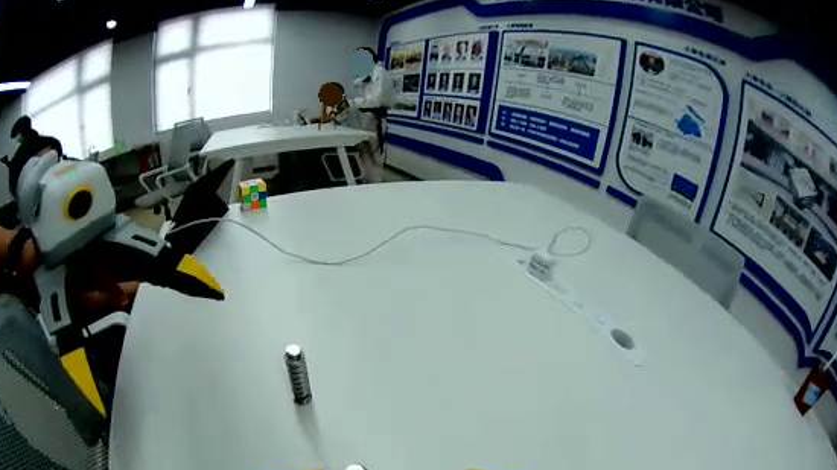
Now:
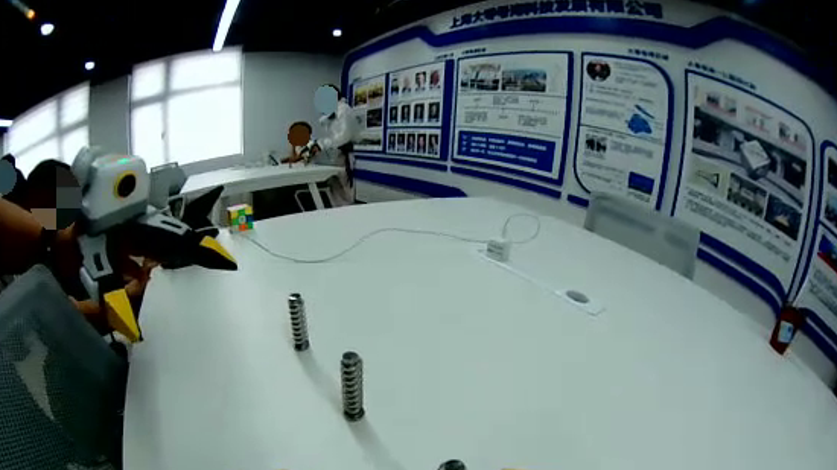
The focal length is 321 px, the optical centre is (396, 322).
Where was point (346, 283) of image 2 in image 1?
[364, 302]
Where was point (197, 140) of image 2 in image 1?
[224, 96]
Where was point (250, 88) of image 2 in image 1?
[282, 47]
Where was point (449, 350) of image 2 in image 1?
[478, 418]
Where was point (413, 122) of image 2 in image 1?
[451, 91]
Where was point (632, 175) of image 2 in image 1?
[676, 177]
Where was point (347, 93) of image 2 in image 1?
[384, 56]
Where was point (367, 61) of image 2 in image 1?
[407, 25]
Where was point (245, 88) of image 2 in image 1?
[277, 46]
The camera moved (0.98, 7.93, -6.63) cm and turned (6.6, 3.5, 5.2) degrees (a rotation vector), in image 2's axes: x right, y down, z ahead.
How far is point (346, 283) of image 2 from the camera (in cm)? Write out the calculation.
In image 1: (364, 302)
Lens distortion: small
Corrected for the turn = (364, 302) rotated by (-6.6, -3.5, -5.2) degrees = (344, 343)
Parallax in y = 343 − 283 = 60 px
Pixels from centre = 343 − 322 = 21 px
Depth = (focal length × move down − pixels from centre × move ahead) / parallax = (321 × 7.93 − 21 × (-6.63)) / 60 = (2545.53 − (-139.23)) / 60 = 2684.76 / 60 = 44.7 cm
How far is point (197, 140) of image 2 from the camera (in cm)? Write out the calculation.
In image 1: (224, 96)
Lens distortion: too large to triangulate
Depth by eye ≈ 307.0 cm
